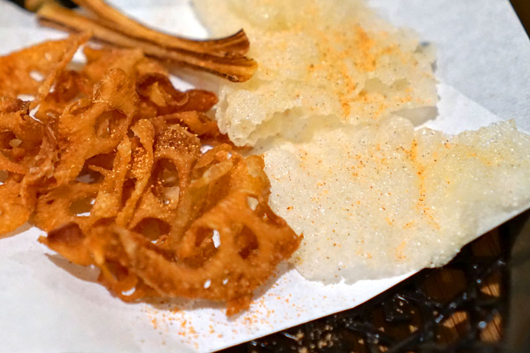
**Question:** depth of the fried lotus root chip located at column 189, row 261
Tell me briefly.
**Answer:** Approximately 21.8 cm.

**Question:** Need depth of the surface at column 407, row 4 from the camera. Tell me briefly.
**Answer:** Around 28.6 cm.

**Question:** How far is the surface at column 94, row 130 from me, looking through this camera? Tell me briefly.
**Answer:** 23.5 cm from the camera.

